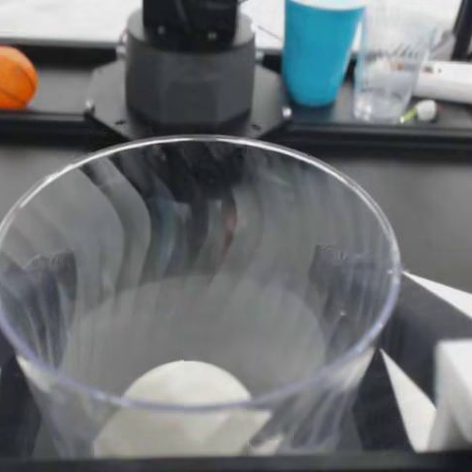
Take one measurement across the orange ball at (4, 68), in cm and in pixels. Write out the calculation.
Physical size ≈ 6.1 cm
Opposite edges: (4, 46), (4, 108)
Size in pixels = 108 - 46 = 62 px
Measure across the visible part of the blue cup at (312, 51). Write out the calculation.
Physical size ≈ 7.0 cm
Opposite edges: (283, 50), (350, 53)
Size in pixels = sqrt((350 - 283)^2 + (53 - 50)^2) = 67 px
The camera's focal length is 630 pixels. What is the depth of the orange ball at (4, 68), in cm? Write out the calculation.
Depth = focal length * physical size / size in pixels = 630 * 6.1 / 62 = 62.0 cm
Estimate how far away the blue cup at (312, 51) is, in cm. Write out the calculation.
Depth = focal length * physical size / size in pixels = 630 * 7.0 / 67 = 65.8 cm
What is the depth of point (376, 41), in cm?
61.3
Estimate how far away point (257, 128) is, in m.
0.582
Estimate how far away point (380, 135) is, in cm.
60.8
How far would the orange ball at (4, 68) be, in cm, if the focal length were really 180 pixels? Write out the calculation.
Depth = focal length * physical size / size in pixels = 180 * 6.1 / 62 = 17.7 cm
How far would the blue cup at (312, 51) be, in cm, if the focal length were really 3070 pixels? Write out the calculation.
Depth = focal length * physical size / size in pixels = 3070 * 7.0 / 67 = 320.7 cm
